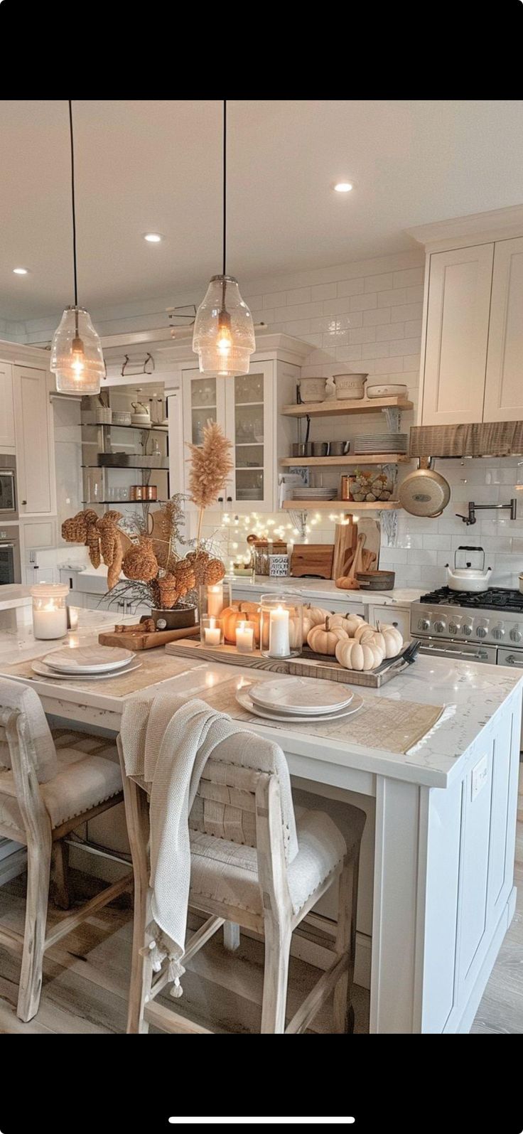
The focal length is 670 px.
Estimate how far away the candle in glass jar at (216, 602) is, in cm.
234.2
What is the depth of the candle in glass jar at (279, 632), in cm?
208.0
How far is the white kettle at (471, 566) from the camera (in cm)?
363.3
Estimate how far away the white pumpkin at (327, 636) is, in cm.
207.6
